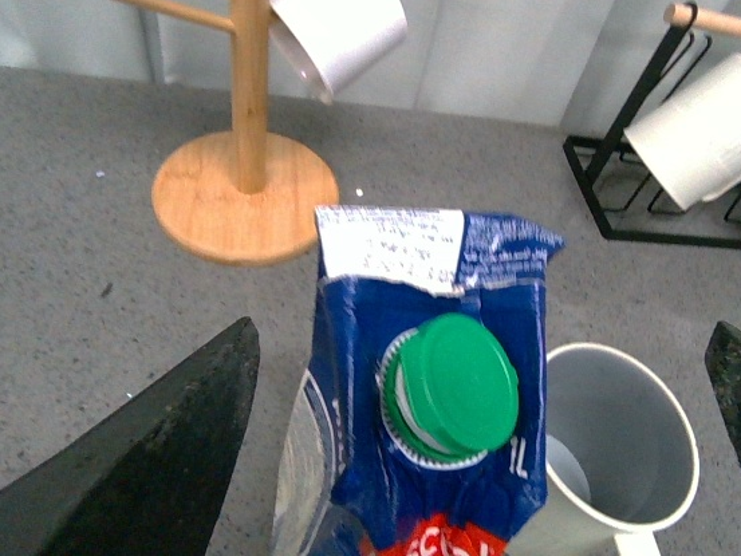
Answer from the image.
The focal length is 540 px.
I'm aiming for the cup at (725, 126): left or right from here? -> Aligning the TCP with the cup at (725, 126) requires a shift to the right.
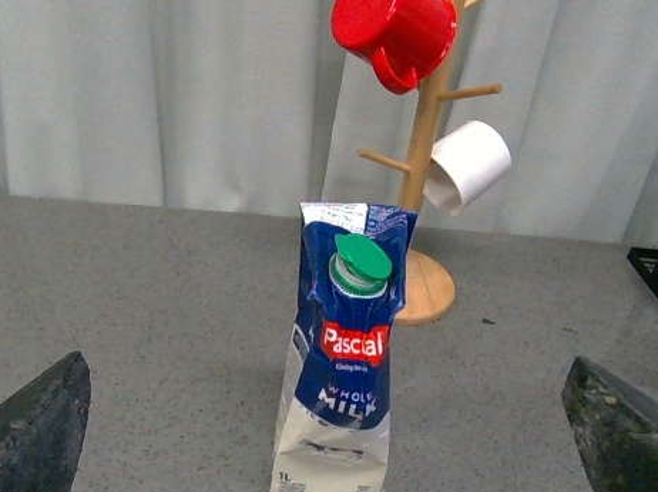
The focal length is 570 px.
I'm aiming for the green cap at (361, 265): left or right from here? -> Aligning the TCP with the green cap at (361, 265) requires a shift to the right.
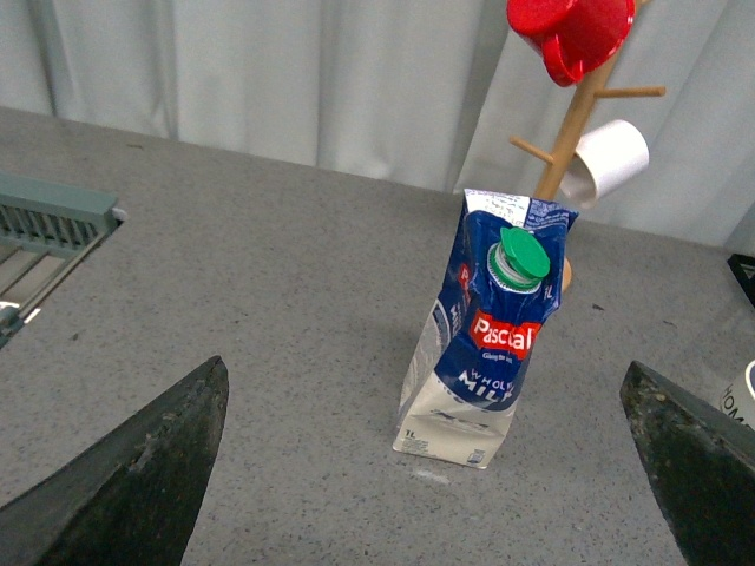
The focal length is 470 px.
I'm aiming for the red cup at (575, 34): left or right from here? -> Aligning the TCP with the red cup at (575, 34) requires a shift to the right.
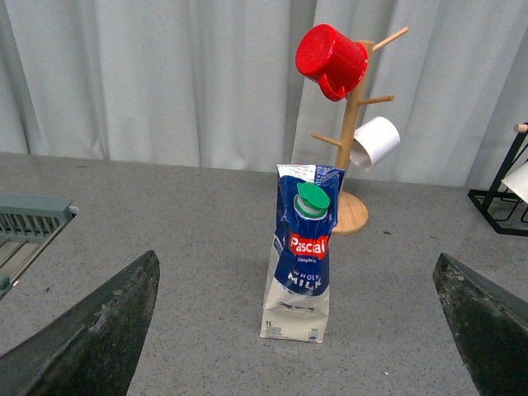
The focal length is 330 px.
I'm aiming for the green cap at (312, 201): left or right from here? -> Aligning the TCP with the green cap at (312, 201) requires a shift to the right.
